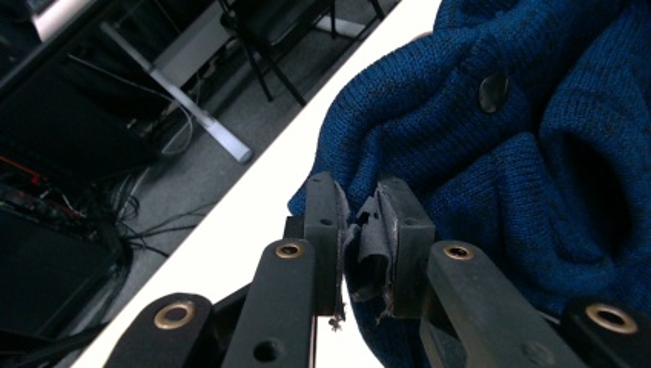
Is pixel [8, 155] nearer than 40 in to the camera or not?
no
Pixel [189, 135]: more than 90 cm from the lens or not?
yes
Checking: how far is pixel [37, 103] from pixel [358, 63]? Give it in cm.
approx. 144.1 cm
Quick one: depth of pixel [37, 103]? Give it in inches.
approx. 49.9 in
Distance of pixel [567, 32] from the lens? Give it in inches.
approx. 4.3 in
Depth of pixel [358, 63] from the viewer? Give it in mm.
approx. 404 mm
